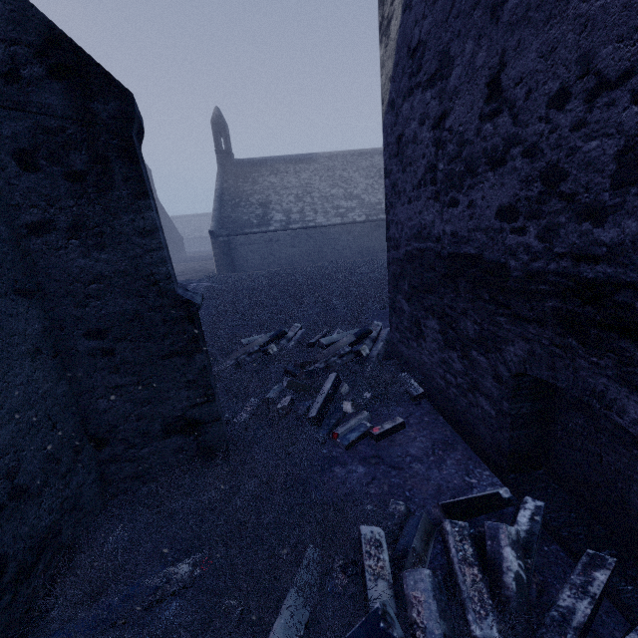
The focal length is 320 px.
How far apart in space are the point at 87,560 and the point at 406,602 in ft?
8.49

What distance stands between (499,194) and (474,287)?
38.1 inches

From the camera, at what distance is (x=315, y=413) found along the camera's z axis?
4.53 metres

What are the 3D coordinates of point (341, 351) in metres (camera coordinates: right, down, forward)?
(0.42, 0.60, 5.94)

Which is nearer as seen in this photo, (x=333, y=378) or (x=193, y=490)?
(x=193, y=490)

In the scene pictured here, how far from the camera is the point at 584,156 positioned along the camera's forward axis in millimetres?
2023

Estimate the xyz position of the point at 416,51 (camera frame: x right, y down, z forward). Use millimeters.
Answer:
(1210, -3332, 3971)

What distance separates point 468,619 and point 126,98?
4.62 meters

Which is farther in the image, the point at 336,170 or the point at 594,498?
the point at 336,170

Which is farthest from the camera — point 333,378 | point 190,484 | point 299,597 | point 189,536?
point 333,378

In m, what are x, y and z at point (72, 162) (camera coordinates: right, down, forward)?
(-2.04, -1.29, 2.63)

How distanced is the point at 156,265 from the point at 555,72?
3461mm

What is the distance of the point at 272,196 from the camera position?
84.3 ft

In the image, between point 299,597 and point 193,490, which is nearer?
point 299,597

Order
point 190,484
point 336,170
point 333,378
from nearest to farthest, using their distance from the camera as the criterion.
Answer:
point 190,484 → point 333,378 → point 336,170

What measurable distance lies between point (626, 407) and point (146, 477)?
427 cm

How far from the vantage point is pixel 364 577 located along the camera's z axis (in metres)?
2.26

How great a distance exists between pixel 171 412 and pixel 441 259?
3620 millimetres

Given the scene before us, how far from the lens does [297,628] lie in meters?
2.06

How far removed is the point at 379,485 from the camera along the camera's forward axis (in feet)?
11.8

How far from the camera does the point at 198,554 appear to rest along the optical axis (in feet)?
9.00

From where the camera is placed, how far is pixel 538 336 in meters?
2.63

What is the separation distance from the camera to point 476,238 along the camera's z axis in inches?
128
